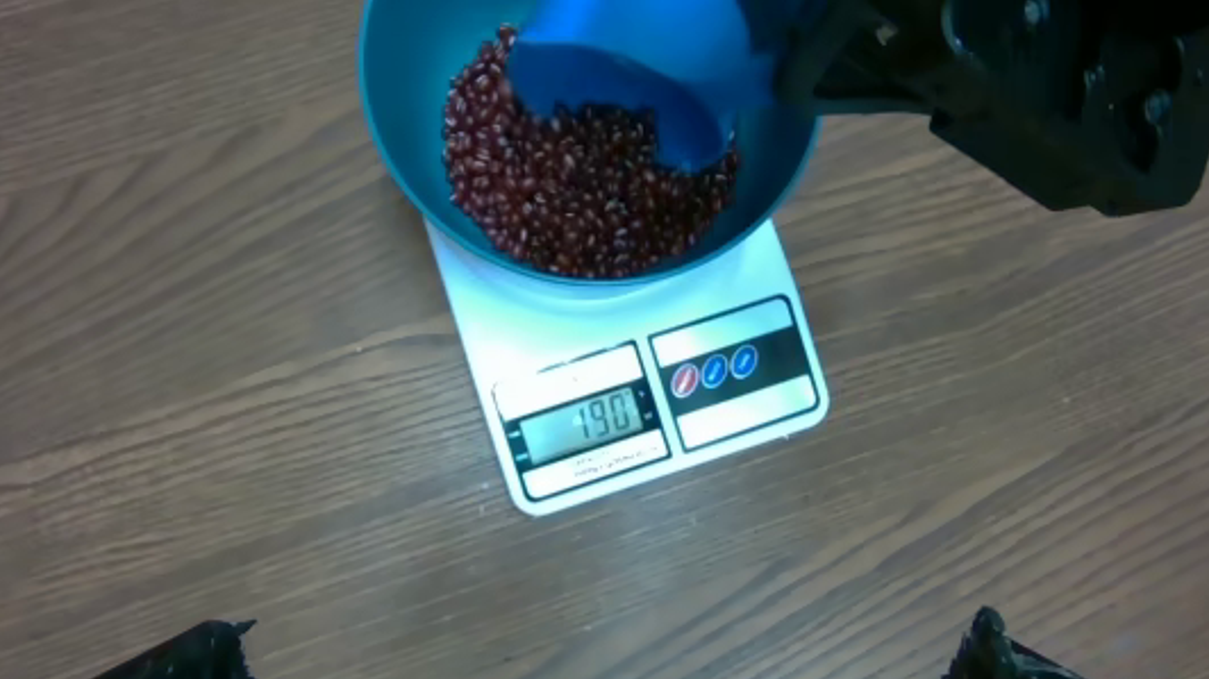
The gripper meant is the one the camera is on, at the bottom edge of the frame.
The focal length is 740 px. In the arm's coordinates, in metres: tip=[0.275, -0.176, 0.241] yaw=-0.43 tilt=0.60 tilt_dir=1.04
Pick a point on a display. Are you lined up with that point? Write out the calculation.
Display: at (596, 418)
Spot straight below the gripper: (570, 555)
Offset right in the image ≈ 0.010 m
Offset up in the image ≈ 0.062 m
Image right, in the arm's axes = (cos(yaw), sin(yaw)) = (cos(-0.43), sin(-0.43)) = (0.909, -0.417)
Image up, in the arm's axes = (-sin(yaw), cos(yaw)) = (0.417, 0.909)
Move = offset right × image right + offset up × image up = 0.010 × (0.909, -0.417) + 0.062 × (0.417, 0.909) = (0.035, 0.052) m
Target = tip + move = (0.275, -0.176) + (0.035, 0.052) = (0.310, -0.124) m
Distance to move = √(0.035² + 0.052²) = 0.063 m
Lined up (within 0.02 m)? 0.063 ≥ 0.02, so no
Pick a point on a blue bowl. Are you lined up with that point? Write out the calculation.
Blue bowl: at (423, 30)
Spot straight below the gripper: (570, 555)
Offset right in the image ≈ -0.063 m
Offset up in the image ≈ 0.209 m
Image right, in the arm's axes = (cos(yaw), sin(yaw)) = (cos(-0.43), sin(-0.43)) = (0.909, -0.417)
Image up, in the arm's axes = (-sin(yaw), cos(yaw)) = (0.417, 0.909)
Move = offset right × image right + offset up × image up = -0.063 × (0.909, -0.417) + 0.209 × (0.417, 0.909) = (0.030, 0.216) m
Target = tip + move = (0.275, -0.176) + (0.030, 0.216) = (0.305, 0.040) m
Distance to move = √(0.030² + 0.216²) = 0.218 m
Lined up (within 0.02 m)? 0.218 ≥ 0.02, so no
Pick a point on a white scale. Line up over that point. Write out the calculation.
White scale: at (646, 378)
Spot straight below the gripper: (570, 555)
Offset right in the image ≈ 0.032 m
Offset up in the image ≈ 0.081 m
Image right, in the arm's axes = (cos(yaw), sin(yaw)) = (cos(-0.43), sin(-0.43)) = (0.909, -0.417)
Image up, in the arm's axes = (-sin(yaw), cos(yaw)) = (0.417, 0.909)
Move = offset right × image right + offset up × image up = 0.032 × (0.909, -0.417) + 0.081 × (0.417, 0.909) = (0.063, 0.060) m
Target = tip + move = (0.275, -0.176) + (0.063, 0.060) = (0.338, -0.116) m
Distance to move = √(0.063² + 0.060²) = 0.087 m
Lined up before moving (within 0.02 m)? 0.087 ≥ 0.02, so no
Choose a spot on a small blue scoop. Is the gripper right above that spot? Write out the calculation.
Small blue scoop: at (657, 53)
Spot straight below the gripper: (570, 555)
Offset right in the image ≈ 0.022 m
Offset up in the image ≈ 0.163 m
Image right, in the arm's axes = (cos(yaw), sin(yaw)) = (cos(-0.43), sin(-0.43)) = (0.909, -0.417)
Image up, in the arm's axes = (-sin(yaw), cos(yaw)) = (0.417, 0.909)
Move = offset right × image right + offset up × image up = 0.022 × (0.909, -0.417) + 0.163 × (0.417, 0.909) = (0.088, 0.139) m
Target = tip + move = (0.275, -0.176) + (0.088, 0.139) = (0.363, -0.037) m
Distance to move = √(0.088² + 0.139²) = 0.165 m
Lined up (within 0.02 m)? 0.165 ≥ 0.02, so no
